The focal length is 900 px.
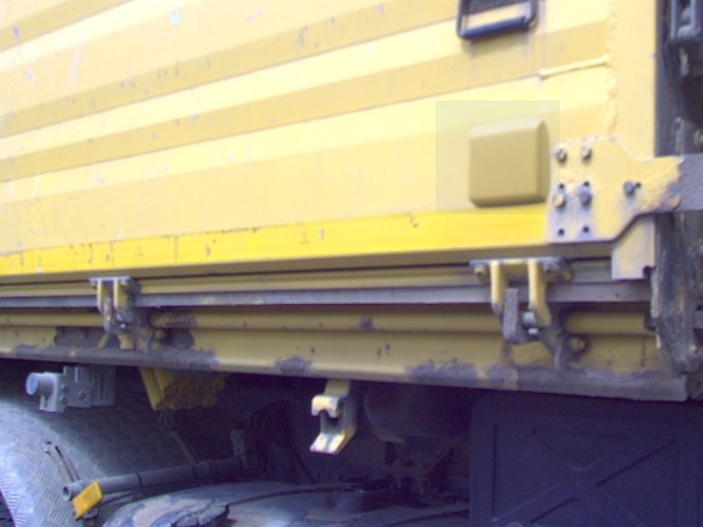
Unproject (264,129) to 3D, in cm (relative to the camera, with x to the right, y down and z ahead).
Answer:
(-18, -26, 185)

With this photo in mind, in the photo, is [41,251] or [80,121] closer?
[80,121]

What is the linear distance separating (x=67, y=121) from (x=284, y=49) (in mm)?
417

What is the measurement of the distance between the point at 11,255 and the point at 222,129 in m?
0.55

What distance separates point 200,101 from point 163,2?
38 centimetres

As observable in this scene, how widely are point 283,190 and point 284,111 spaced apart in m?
0.15

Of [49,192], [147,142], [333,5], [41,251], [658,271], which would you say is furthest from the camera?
[41,251]

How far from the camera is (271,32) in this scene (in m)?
1.57

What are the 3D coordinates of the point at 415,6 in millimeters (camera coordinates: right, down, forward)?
(98, -382, 1405)

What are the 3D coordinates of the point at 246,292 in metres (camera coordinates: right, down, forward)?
(-0.18, 0.05, 1.58)

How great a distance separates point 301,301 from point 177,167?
55cm

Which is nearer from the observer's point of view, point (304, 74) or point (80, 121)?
point (80, 121)

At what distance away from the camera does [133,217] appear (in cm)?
194

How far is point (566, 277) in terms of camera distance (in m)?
1.32

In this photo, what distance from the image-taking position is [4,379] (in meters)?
2.90

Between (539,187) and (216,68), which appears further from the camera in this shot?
(216,68)

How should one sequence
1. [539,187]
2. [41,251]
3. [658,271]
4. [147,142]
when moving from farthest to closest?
[41,251] → [147,142] → [539,187] → [658,271]

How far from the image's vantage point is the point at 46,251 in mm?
2125

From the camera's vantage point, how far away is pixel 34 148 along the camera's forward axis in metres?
1.73

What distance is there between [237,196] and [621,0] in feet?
3.10

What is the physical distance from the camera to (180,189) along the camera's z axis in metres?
1.94

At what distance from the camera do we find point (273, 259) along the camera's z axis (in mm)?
1513

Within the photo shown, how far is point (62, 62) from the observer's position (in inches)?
65.3
